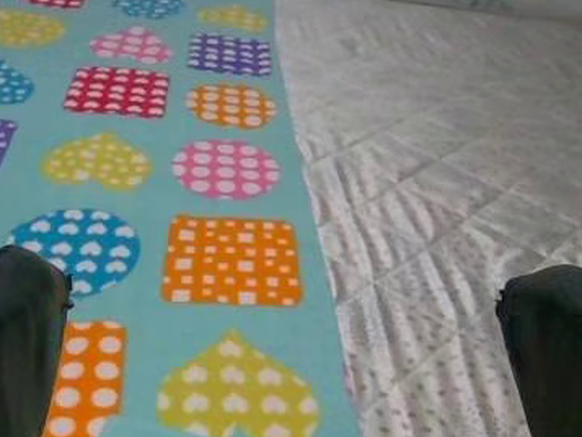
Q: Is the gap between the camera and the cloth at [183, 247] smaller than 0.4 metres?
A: no
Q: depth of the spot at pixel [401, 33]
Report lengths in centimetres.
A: about 130.8 centimetres
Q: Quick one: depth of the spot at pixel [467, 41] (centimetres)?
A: about 133.1 centimetres
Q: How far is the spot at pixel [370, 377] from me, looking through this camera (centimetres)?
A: about 57.7 centimetres
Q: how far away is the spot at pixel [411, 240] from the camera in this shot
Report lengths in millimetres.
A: about 753 millimetres
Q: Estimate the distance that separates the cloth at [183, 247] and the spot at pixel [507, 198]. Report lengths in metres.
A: about 0.426 metres
